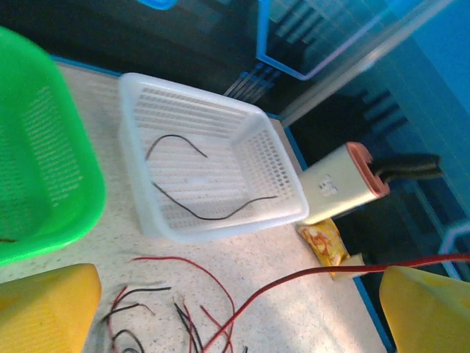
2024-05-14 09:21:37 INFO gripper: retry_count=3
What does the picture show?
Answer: A gripper with yellow fingers is over a speckled surface with loose red and black wires, a white basket and a green basket.
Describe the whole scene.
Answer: A pale speckled surface holds a green basket and a white basket, with red and black wires scattered in front of them. Two black wires lie in the white basket, and a long red wire stretches across to the right-hand yellow gripper finger. Behind are dark and blue surfaces, with a white holder and a yellow packet to the right.
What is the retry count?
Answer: The retry count is 3.
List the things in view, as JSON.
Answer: ["green basket", "white basket", "red wires", "black wires", "white holder with a black handle sticking out", "yellow packet", "yellow gripper fingers"]
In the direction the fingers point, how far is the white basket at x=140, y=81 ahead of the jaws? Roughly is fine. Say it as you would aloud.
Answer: thirty-seven centimetres
